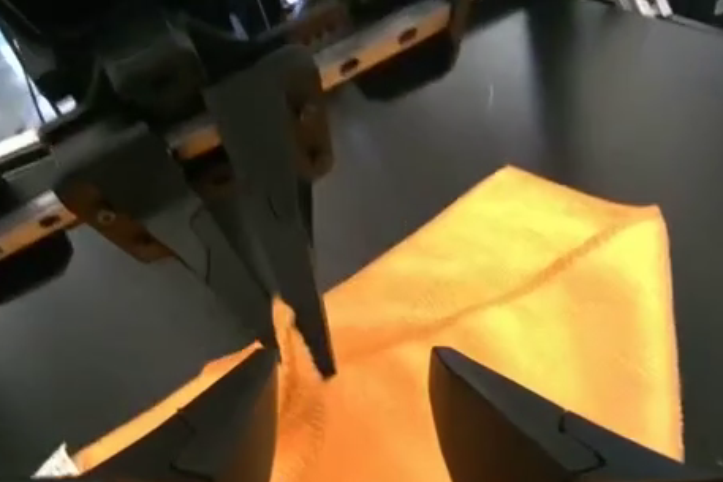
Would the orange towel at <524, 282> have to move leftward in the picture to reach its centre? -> Yes.
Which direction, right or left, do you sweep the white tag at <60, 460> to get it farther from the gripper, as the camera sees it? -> Left.
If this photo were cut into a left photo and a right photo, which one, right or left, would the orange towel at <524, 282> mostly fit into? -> Right.
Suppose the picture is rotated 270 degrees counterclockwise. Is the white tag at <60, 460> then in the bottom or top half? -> Top.
